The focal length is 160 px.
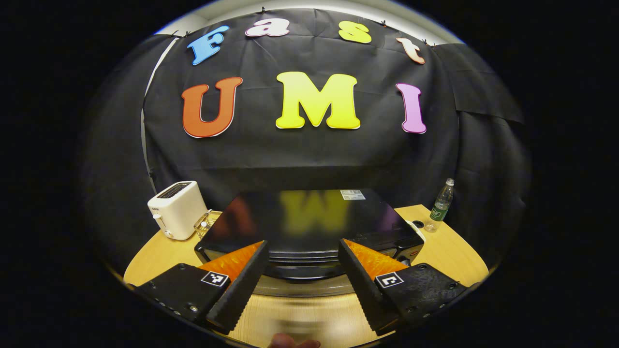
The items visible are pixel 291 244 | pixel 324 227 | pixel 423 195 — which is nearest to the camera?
pixel 291 244

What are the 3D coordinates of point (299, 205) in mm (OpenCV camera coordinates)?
(-15, 51, 243)

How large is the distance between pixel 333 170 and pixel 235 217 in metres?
0.420

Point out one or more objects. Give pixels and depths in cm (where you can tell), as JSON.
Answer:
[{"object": "white toaster", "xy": [176, 209]}, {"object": "small wire rack", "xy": [206, 224]}, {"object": "black electric oven", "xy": [309, 220], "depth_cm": 20.6}, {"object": "wooden table", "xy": [449, 253]}]

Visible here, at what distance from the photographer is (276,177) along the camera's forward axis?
0.552 meters

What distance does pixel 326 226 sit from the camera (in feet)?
0.629

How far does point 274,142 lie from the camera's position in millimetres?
527

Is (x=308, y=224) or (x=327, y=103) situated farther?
(x=327, y=103)

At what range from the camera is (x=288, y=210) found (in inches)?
9.10

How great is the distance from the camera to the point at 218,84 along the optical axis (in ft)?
1.445

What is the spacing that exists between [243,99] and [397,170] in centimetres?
70.5

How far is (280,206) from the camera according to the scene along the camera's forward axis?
24.1 centimetres

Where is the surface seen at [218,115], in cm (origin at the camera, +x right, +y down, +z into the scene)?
(-35.2, -27.3, 48.0)

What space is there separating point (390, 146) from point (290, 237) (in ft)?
1.865

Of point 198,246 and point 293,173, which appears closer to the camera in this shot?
point 198,246

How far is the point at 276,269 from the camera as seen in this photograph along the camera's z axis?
13.4 cm

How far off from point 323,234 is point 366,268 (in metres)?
0.098

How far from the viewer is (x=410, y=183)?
0.606 m
